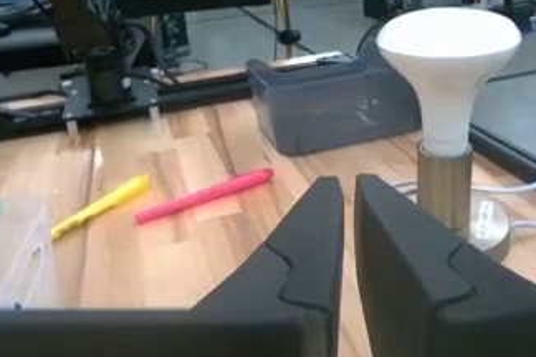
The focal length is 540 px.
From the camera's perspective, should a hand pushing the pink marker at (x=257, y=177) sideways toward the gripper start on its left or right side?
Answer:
left
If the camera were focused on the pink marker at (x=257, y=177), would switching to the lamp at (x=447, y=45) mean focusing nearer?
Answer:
yes
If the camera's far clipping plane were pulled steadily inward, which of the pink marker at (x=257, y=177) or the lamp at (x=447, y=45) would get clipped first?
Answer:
the pink marker
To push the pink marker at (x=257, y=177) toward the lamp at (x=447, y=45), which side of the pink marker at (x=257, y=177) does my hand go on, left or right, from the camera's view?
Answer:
left
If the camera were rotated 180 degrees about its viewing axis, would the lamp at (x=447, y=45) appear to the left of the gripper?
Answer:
yes
